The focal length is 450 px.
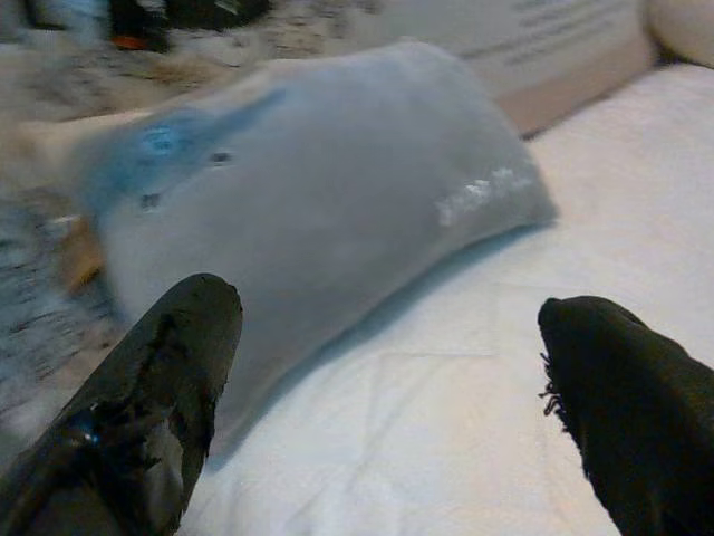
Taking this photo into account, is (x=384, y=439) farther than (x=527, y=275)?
No

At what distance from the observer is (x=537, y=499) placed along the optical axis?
0.26m

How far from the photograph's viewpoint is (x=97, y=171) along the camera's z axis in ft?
1.01

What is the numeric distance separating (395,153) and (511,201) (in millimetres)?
149

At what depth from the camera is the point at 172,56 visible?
36.0cm

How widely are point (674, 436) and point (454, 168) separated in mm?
345

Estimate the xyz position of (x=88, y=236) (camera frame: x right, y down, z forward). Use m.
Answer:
(-0.185, -0.019, 0.307)

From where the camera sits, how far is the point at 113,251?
301 mm

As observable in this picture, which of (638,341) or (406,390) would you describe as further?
(406,390)

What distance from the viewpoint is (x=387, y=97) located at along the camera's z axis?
0.36 metres

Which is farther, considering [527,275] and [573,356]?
[527,275]

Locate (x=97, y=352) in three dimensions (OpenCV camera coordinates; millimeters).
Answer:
(-183, 61, 315)

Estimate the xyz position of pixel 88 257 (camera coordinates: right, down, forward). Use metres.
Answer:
(-0.185, -0.005, 0.306)

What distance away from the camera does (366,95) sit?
35.5 centimetres

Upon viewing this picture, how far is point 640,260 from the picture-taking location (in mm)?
420

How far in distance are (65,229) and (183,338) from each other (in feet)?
0.95

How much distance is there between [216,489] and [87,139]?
0.855ft

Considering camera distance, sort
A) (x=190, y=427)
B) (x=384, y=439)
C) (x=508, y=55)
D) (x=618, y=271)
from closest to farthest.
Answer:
(x=190, y=427)
(x=384, y=439)
(x=618, y=271)
(x=508, y=55)

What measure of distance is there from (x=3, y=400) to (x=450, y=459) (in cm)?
28.0

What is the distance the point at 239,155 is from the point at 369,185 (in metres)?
0.10

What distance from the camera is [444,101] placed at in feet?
1.29

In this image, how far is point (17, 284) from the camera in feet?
0.93

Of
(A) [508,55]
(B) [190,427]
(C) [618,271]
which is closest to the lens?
(B) [190,427]
